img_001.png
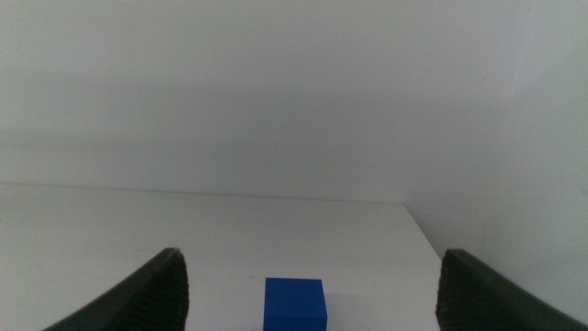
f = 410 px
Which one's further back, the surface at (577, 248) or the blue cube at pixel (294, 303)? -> the surface at (577, 248)
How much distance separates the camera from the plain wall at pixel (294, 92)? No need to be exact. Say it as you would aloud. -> sixty-two centimetres
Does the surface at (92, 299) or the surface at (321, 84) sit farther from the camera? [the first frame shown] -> the surface at (321, 84)
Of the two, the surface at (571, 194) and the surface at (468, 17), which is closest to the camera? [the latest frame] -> the surface at (571, 194)
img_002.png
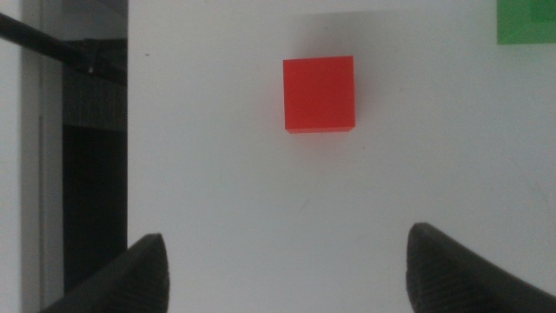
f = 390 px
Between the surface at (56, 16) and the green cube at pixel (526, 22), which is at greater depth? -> the surface at (56, 16)
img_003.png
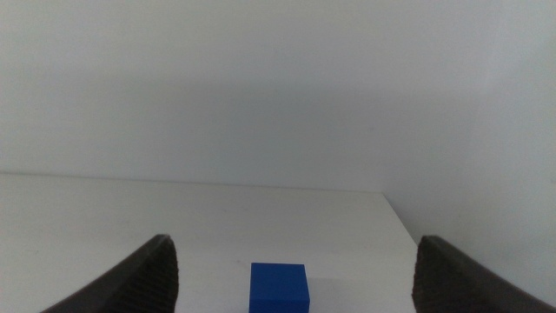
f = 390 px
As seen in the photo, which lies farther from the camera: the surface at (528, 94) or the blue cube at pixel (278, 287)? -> the surface at (528, 94)
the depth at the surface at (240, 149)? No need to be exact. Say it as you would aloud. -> sixty-six centimetres
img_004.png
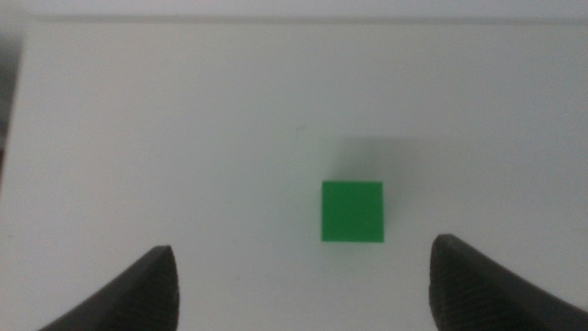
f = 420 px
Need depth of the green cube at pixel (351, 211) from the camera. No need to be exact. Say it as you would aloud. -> thirty-three centimetres
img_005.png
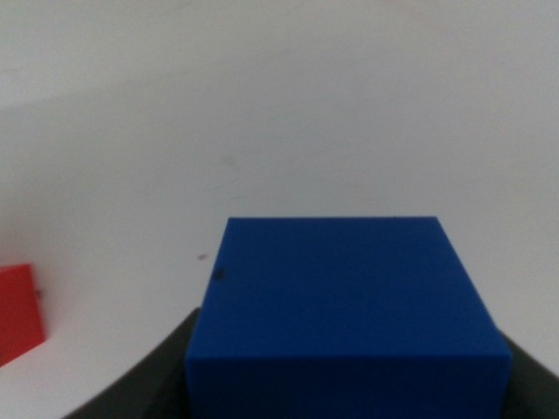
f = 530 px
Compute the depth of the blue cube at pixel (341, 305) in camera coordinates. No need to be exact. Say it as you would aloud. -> ten centimetres
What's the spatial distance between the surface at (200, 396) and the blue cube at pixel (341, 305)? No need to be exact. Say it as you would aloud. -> three centimetres
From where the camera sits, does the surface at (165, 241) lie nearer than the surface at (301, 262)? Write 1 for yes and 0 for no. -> 0
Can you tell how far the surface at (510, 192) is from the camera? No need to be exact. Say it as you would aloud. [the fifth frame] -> twenty-eight centimetres
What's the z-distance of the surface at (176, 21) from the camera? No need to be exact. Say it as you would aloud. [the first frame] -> fifty-nine centimetres
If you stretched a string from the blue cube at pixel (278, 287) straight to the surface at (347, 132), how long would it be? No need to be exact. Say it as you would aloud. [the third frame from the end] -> thirty-seven centimetres
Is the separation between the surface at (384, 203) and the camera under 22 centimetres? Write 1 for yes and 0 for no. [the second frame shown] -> 0
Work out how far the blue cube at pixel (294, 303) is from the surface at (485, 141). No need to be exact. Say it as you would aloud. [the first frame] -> forty-six centimetres
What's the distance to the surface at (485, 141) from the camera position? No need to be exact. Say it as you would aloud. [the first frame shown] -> sixty-six centimetres
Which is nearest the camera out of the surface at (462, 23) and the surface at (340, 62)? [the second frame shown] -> the surface at (340, 62)
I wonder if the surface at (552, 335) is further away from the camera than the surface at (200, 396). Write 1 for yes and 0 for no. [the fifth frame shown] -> 1
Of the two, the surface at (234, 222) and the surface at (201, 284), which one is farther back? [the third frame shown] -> the surface at (234, 222)
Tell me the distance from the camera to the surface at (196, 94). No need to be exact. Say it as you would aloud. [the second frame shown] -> thirty-four centimetres
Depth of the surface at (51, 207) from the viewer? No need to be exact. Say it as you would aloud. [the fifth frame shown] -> thirty-one centimetres
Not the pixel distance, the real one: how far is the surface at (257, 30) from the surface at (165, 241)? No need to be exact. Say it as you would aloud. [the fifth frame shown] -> thirteen centimetres
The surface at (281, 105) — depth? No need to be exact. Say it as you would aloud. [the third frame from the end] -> sixty-four centimetres
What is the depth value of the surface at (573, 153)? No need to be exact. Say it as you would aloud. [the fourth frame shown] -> thirty-nine centimetres
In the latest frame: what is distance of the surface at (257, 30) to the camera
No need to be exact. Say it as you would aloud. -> twenty-nine centimetres
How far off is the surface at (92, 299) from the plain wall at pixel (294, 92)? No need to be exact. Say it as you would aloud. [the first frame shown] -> thirty-eight centimetres
